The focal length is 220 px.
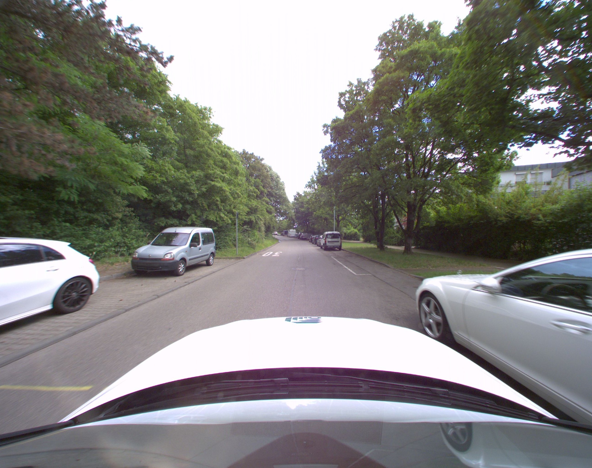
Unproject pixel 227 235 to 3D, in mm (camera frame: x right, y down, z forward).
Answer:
(-5532, 168, 16867)

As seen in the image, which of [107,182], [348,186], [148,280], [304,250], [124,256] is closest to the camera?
[148,280]

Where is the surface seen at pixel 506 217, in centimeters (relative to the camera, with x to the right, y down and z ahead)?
(1046, -74, 1125)

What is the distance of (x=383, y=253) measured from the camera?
14.2 metres

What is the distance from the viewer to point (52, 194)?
854cm

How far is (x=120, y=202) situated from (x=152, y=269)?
216 inches

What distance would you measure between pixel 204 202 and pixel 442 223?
57.9ft

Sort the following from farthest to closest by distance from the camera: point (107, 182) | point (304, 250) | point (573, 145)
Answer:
point (304, 250), point (107, 182), point (573, 145)

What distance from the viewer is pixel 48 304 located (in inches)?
150

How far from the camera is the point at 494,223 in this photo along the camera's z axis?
12068 mm

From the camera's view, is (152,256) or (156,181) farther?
(156,181)

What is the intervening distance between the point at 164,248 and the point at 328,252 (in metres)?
13.1

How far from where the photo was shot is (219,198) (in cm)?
1529

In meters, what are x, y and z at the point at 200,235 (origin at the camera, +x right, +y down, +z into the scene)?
(-4.30, 0.13, 9.56)

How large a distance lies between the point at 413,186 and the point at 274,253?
11.6 metres

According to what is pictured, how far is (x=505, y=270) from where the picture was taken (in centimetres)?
226

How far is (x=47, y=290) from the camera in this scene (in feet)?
12.4

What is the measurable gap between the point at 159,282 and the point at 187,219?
905cm

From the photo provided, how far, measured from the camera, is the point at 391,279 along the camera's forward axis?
24.1 ft

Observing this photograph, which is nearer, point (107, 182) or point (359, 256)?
point (107, 182)

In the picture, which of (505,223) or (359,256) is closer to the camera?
(505,223)

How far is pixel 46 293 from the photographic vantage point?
3744mm

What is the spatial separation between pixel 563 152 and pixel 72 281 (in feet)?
36.5
